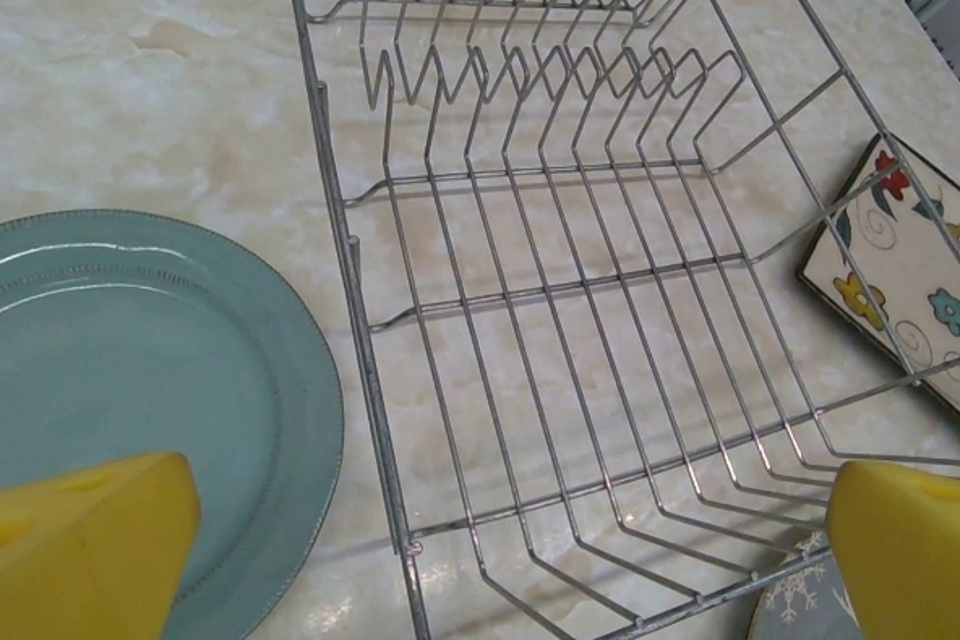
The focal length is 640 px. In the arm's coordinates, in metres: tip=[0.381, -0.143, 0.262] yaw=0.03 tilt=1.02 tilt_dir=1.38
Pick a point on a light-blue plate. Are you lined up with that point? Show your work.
Light-blue plate: pixel (153, 336)
Spot straight below the gripper: (340, 579)
Offset right in the image ~ -0.105 m
Offset up in the image ~ 0.103 m
Image right, in the arm's axes = (cos(yaw), sin(yaw)) = (cos(0.03), sin(0.03)) = (1.000, 0.030)
Image up, in the arm's axes = (-sin(yaw), cos(yaw)) = (-0.030, 1.000)
Move = offset right * image right + offset up * image up = -0.105 * (1.000, 0.030) + 0.103 * (-0.030, 1.000) = (-0.108, 0.100) m
Goal = tip + move = (0.381, -0.143) + (-0.108, 0.100) = (0.273, -0.043) m
Distance to move = sqrt((-0.108)**2 + 0.100**2) = 0.147 m
Lined up (within 0.02 m)? 0.147 >= 0.02, so no
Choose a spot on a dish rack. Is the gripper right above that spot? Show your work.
Dish rack: pixel (557, 128)
Spot straight below the gripper: (340, 579)
Offset right in the image ~ 0.115 m
Offset up in the image ~ 0.296 m
Image right, in the arm's axes = (cos(yaw), sin(yaw)) = (cos(0.03), sin(0.03)) = (1.000, 0.030)
Image up, in the arm's axes = (-sin(yaw), cos(yaw)) = (-0.030, 1.000)
Move = offset right * image right + offset up * image up = 0.115 * (1.000, 0.030) + 0.296 * (-0.030, 1.000) = (0.106, 0.299) m
Goal = tip + move = (0.381, -0.143) + (0.106, 0.299) = (0.487, 0.156) m
Distance to move = sqrt(0.106**2 + 0.299**2) = 0.317 m
Lined up (within 0.02 m)? 0.317 >= 0.02, so no
